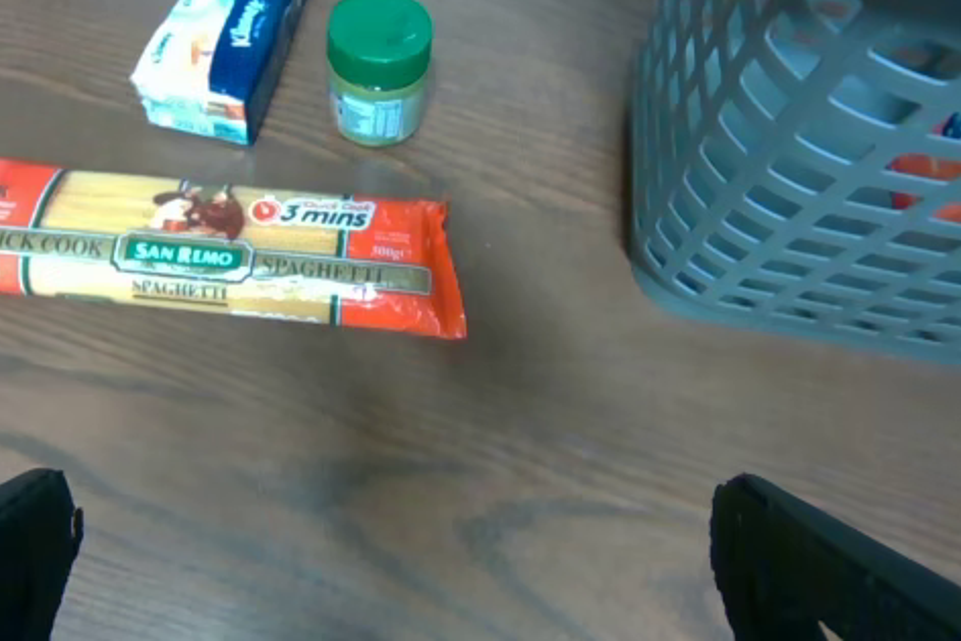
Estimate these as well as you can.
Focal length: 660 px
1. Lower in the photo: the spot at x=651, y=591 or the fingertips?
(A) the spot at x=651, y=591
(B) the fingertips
A
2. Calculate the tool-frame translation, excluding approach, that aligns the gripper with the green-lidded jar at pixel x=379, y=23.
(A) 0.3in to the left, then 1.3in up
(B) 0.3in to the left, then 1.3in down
A
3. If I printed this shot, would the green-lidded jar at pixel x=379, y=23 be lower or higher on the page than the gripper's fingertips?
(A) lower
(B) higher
B
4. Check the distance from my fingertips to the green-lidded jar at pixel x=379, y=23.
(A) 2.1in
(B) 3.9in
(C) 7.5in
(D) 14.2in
D
